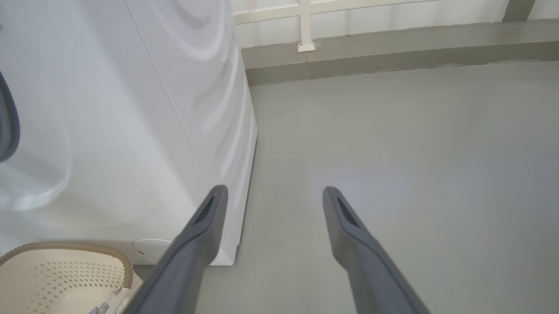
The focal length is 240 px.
Estimate the camera's range to the white railing at (304, 17). Tell me briefly.

Estimated at 0.873 meters.

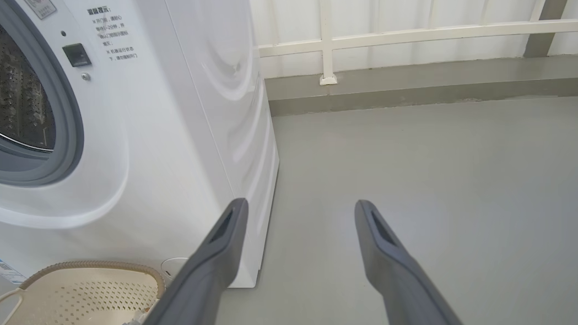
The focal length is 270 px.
Estimate the camera's range to the white railing at (436, 31). Tell me briefly.

Estimated at 0.982 meters.

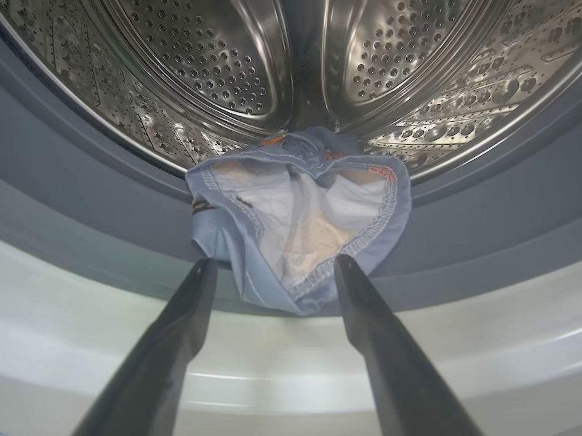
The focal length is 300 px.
Estimate the camera's range to the spot at pixel (3, 317). Tell me briefly.

Estimated at 0.131 meters.

